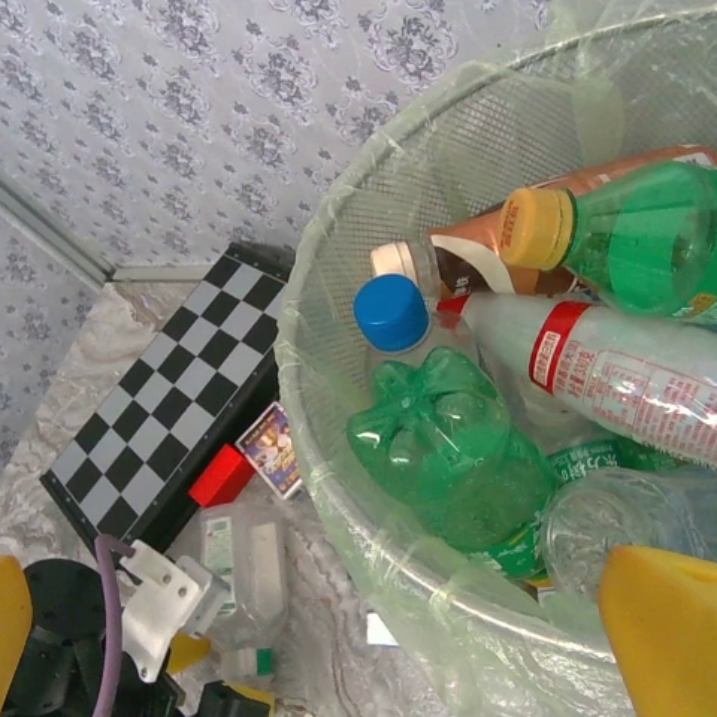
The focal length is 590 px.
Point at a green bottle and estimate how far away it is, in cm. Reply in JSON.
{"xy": [675, 239], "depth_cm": 21.1}
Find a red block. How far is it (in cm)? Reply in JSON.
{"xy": [227, 474], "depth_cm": 55.6}
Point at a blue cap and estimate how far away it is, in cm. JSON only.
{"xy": [390, 312], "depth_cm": 24.7}
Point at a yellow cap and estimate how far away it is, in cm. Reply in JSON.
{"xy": [537, 220], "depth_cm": 21.5}
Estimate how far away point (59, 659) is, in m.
0.299
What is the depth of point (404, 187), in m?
0.295
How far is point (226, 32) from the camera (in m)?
0.456
